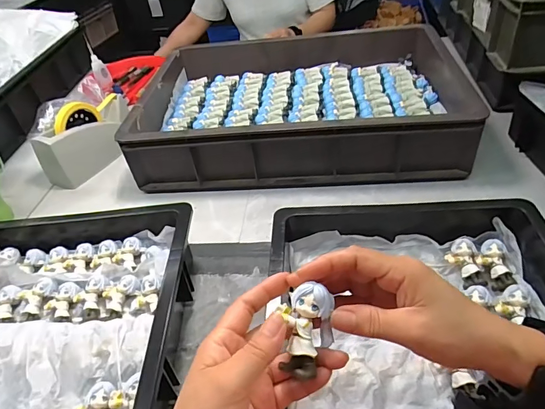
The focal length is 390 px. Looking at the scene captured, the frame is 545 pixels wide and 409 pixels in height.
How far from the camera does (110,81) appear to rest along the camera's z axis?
98.2 centimetres

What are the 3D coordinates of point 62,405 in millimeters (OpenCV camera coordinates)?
(-202, 194, 380)

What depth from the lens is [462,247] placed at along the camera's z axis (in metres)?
0.46

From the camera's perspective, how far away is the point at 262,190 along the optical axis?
2.140 feet

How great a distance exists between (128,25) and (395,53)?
1593 millimetres

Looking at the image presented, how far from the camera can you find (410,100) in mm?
687

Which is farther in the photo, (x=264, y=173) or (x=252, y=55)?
(x=252, y=55)

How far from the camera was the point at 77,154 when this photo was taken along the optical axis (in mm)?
688

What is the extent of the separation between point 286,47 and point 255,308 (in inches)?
27.42

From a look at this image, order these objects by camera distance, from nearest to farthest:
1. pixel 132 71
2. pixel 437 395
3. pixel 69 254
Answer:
pixel 437 395 → pixel 69 254 → pixel 132 71

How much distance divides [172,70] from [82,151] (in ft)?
0.80

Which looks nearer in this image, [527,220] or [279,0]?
[527,220]

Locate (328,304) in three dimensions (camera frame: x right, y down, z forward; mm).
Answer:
(38, 68, 267)

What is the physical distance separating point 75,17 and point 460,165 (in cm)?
99.1

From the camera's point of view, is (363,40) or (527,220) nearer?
(527,220)

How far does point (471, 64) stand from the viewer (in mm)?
798

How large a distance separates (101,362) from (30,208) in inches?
15.13

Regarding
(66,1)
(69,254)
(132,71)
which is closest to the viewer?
(69,254)

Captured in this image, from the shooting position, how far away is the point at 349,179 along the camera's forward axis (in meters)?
0.63

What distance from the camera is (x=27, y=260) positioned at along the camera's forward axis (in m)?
0.51

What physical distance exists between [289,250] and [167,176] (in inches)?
10.96

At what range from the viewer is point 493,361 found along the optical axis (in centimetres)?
25.0

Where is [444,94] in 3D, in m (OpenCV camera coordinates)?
(0.289, -0.184, 0.659)
